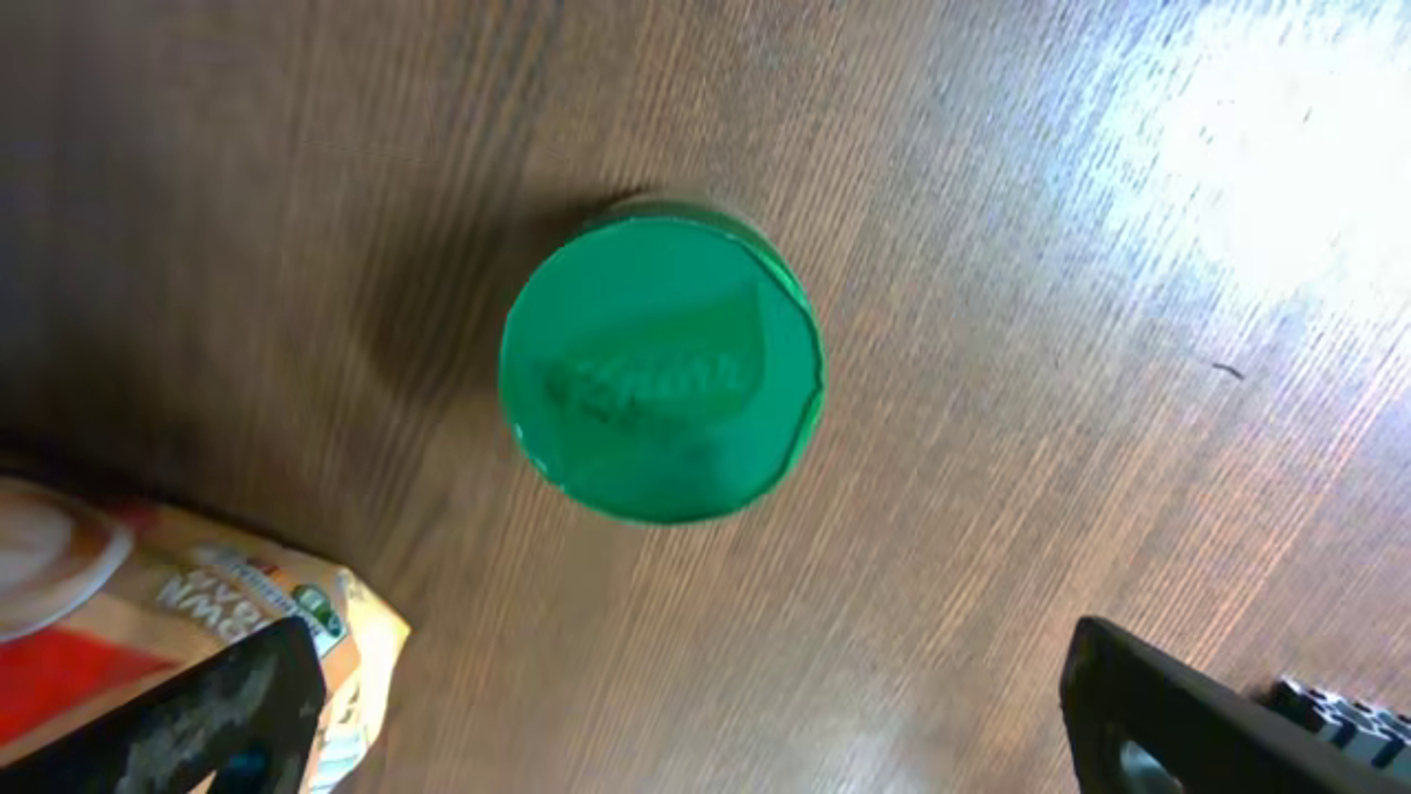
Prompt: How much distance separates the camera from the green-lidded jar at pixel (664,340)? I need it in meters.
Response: 0.140 meters

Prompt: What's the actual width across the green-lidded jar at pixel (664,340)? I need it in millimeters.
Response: 66 millimeters

